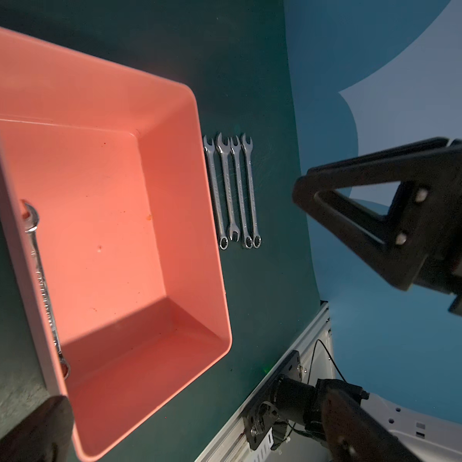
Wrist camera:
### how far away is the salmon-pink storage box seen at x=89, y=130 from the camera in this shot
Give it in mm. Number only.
240

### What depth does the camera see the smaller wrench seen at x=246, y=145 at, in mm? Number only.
414

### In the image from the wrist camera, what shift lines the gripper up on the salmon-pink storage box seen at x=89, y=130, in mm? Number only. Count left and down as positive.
[103, -64]

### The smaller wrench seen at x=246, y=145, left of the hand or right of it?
right

